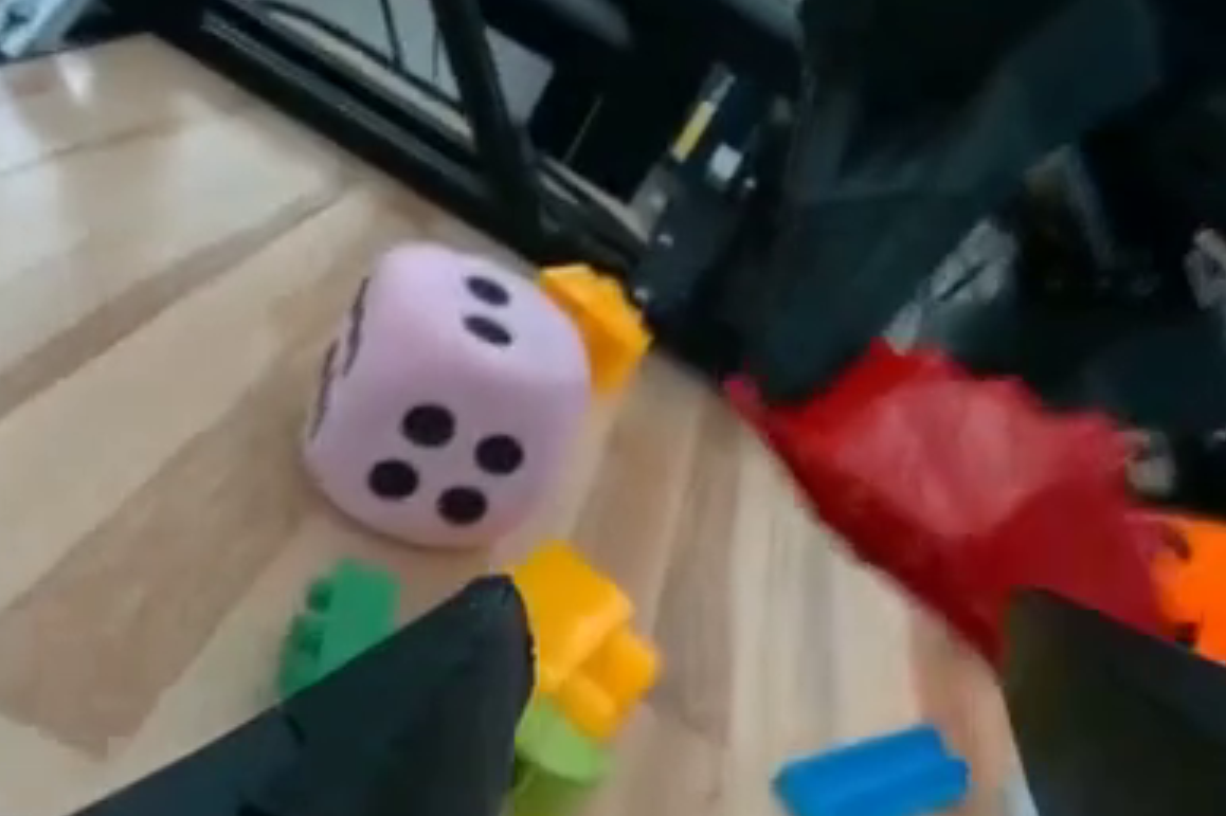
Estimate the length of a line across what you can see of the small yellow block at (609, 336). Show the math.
Physical size ≈ 6.8 cm
Edges: (572, 264), (630, 377)
Size in the image = sqrt((630 - 572)^2 + (377 - 264)^2) = 127 px
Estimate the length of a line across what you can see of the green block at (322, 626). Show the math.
Physical size ≈ 3.7 cm
Edges: (282, 653), (396, 578)
Size in the image = sqrt((396 - 282)^2 + (653 - 578)^2) = 136 px
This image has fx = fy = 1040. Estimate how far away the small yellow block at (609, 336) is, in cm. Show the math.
Distance from the camera = focal length * physical size / size in the image = 1040 * 6.8 / 127 = 55.7 cm
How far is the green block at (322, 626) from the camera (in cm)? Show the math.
Distance from the camera = focal length * physical size / size in the image = 1040 * 3.7 / 136 = 28.3 cm
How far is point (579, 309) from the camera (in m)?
0.524
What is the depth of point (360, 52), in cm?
68.5
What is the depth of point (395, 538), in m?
0.363
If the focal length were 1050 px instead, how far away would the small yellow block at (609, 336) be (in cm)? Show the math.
Distance from the camera = focal length * physical size / size in the image = 1050 * 6.8 / 127 = 56.2 cm
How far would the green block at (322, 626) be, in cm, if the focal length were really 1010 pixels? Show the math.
Distance from the camera = focal length * physical size / size in the image = 1010 * 3.7 / 136 = 27.5 cm
